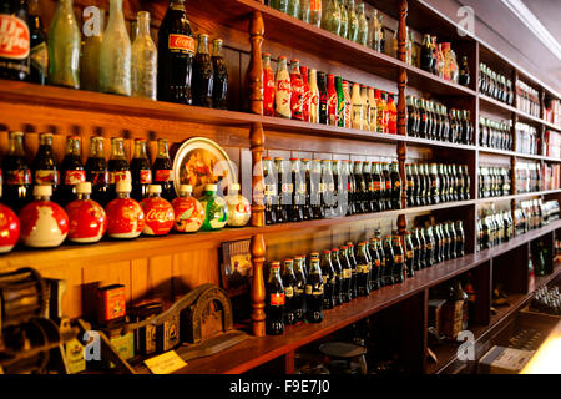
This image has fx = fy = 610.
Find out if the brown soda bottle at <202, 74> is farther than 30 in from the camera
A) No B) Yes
B)
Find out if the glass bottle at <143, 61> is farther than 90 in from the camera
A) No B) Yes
A)
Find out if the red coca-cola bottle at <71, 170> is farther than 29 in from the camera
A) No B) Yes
B)
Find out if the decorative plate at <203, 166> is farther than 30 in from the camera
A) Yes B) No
A)
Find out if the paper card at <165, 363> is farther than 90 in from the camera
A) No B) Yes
A)
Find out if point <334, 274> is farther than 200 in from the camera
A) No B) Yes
A)
